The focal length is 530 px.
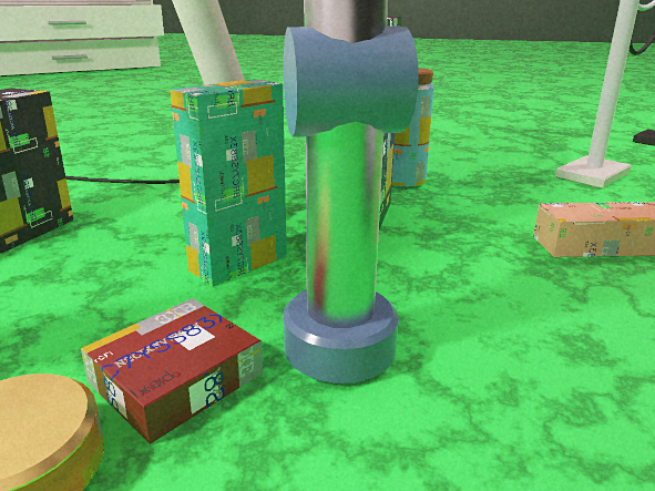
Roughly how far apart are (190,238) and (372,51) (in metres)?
0.262

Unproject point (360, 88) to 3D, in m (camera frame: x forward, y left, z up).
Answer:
(0.282, -0.018, 0.084)

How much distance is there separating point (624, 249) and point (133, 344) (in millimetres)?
462

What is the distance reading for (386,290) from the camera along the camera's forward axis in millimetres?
470

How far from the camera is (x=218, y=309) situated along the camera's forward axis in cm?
43.9

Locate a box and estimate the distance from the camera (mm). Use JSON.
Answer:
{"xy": [231, 175], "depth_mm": 446}

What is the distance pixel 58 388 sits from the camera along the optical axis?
0.299m

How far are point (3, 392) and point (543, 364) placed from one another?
0.341m

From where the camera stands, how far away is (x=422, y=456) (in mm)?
306

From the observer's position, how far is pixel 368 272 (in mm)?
346

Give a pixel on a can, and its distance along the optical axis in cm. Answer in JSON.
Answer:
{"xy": [7, 457], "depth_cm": 25.5}

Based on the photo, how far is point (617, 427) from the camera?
0.328 metres

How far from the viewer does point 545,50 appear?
2548 millimetres

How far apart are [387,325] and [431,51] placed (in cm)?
236.4

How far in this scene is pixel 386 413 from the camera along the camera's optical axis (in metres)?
0.335

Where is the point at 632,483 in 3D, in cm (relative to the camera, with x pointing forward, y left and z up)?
(29.2, -16.1, -12.6)
